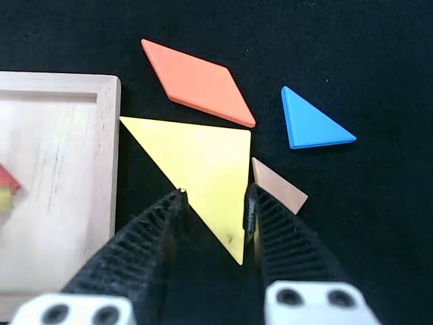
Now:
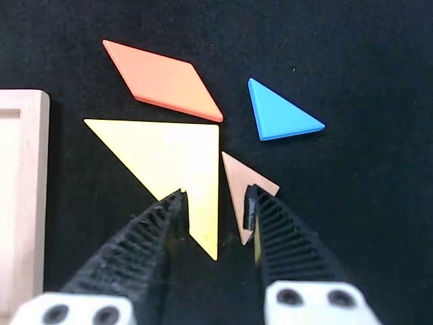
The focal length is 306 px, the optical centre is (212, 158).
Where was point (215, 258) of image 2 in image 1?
[240, 263]
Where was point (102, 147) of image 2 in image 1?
[134, 145]
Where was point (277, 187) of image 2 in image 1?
[306, 196]
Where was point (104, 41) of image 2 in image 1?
[143, 40]
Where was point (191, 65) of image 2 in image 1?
[226, 69]
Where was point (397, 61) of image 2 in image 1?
[429, 78]
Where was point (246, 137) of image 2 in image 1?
[276, 144]
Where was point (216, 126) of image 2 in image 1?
[248, 132]
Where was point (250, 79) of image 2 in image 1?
[284, 87]
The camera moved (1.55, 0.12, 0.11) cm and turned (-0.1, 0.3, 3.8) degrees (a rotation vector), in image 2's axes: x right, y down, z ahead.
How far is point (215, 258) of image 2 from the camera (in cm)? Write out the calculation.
In image 1: (240, 263)
Lens distortion: small
With the camera's turn undone = (240, 263) rotated by (0.1, -0.3, -3.8) degrees = (245, 260)
Shift in x = 245 − 215 = 30 px
Pixels from centre = 245 − 212 = 33 px
Depth = (focal length × move right − pixels from centre × move ahead) / shift = (306 × 1.55 − 33 × 0.11) / 30 = (474.3 − 3.63) / 30 = 470.67 / 30 = 15.7 cm
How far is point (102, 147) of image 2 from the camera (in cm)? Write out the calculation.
In image 1: (134, 145)
Lens distortion: small
With the camera's turn undone = (134, 145) rotated by (0.1, -0.3, -3.8) degrees = (132, 150)
Shift in x = 132 − 102 = 30 px
Pixels from centre = 132 − 212 = -80 px
Depth = (focal length × move right − pixels from centre × move ahead) / shift = (306 × 1.55 − (-80) × 0.11) / 30 = (474.3 − (-8.8)) / 30 = 483.1 / 30 = 16.1 cm
